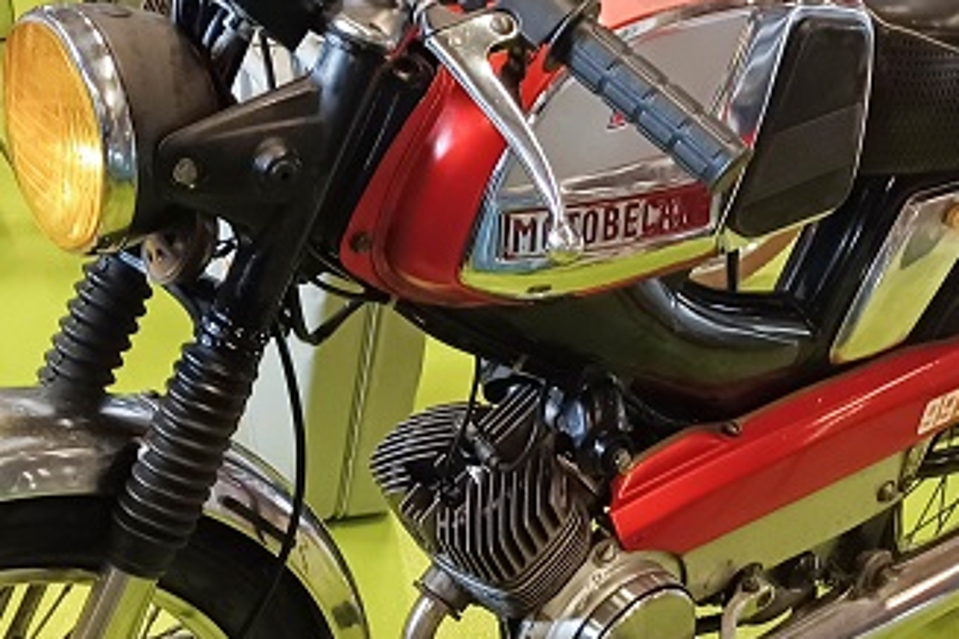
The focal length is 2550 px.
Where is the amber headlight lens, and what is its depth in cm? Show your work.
Pixel: (54, 133)
Endpoints: (30, 16), (77, 250)
Size in the image = √((77 − 30)² + (250 − 16)²) = 239 px
Actual size ≈ 13.6 cm
Distance = focal length × actual size ÷ size in the image = 2550 × 13.6 ÷ 239 = 145.1 cm
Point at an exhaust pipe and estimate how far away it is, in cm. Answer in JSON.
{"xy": [901, 596], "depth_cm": 206.5}
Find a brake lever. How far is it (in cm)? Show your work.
Pixel: (500, 104)
Endpoints: (435, 1), (579, 256)
Size in the image = √((579 − 435)² + (256 − 1)²) = 293 px
Actual size ≈ 15.1 cm
Distance = focal length × actual size ÷ size in the image = 2550 × 15.1 ÷ 293 = 131.4 cm
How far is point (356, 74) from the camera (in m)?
1.431
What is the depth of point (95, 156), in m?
1.406
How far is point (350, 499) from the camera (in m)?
2.463
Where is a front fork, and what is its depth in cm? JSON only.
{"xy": [145, 493], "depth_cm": 151.7}
